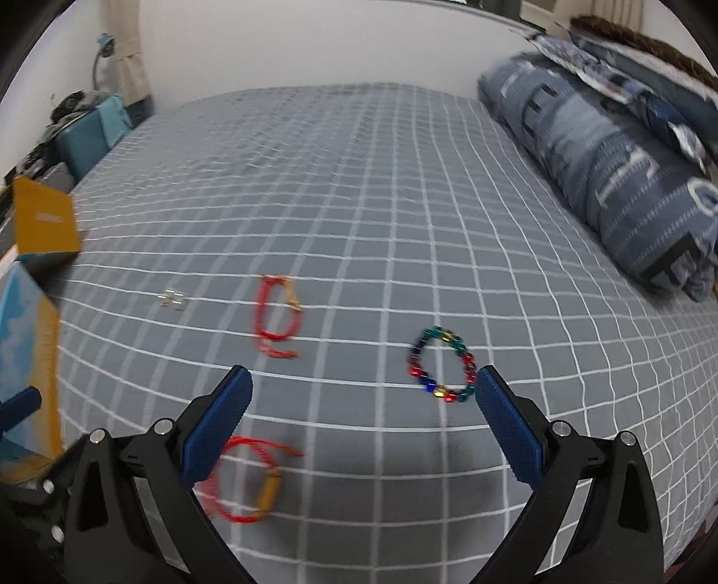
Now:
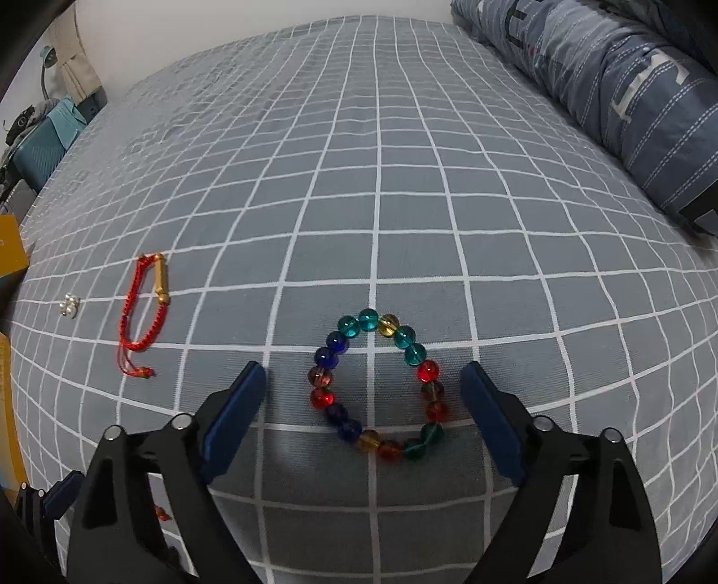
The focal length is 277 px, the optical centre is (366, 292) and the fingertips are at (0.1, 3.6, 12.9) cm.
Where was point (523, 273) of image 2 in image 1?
[516, 315]
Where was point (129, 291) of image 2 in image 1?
[258, 299]
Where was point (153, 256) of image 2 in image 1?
[282, 279]
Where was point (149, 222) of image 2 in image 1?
[256, 249]
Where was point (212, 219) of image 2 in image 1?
[321, 260]
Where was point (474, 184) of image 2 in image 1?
[489, 260]
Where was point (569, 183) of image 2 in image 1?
[551, 259]
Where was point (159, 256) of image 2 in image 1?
[289, 280]
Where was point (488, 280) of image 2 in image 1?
[496, 318]
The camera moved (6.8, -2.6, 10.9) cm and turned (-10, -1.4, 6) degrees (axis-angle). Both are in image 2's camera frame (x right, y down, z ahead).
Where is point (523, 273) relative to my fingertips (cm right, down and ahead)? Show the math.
Same point in image 1: (516, 315)
Lens distortion: too large to triangulate
Estimated depth ≈ 14.0 cm
Right of the camera ≈ 8.9 cm
Down from the camera ≈ -1.1 cm
From the fingertips = (right, down, depth) − fingertips = (8.9, -1.1, 14.0) − (0.1, 3.6, 12.9) = (8.8, -4.7, 1.1) cm
Between the fingers? no
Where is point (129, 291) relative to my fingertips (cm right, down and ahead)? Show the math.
Same point in image 1: (258, 299)
Lens distortion: too large to triangulate
Estimated depth ≈ 14.0 cm
Right of the camera ≈ -16.5 cm
Down from the camera ≈ -0.1 cm
From the fingertips = (right, down, depth) − fingertips = (-16.5, -0.1, 14.0) − (0.1, 3.6, 12.9) = (-16.6, -3.7, 1.1) cm
Between the fingers? no
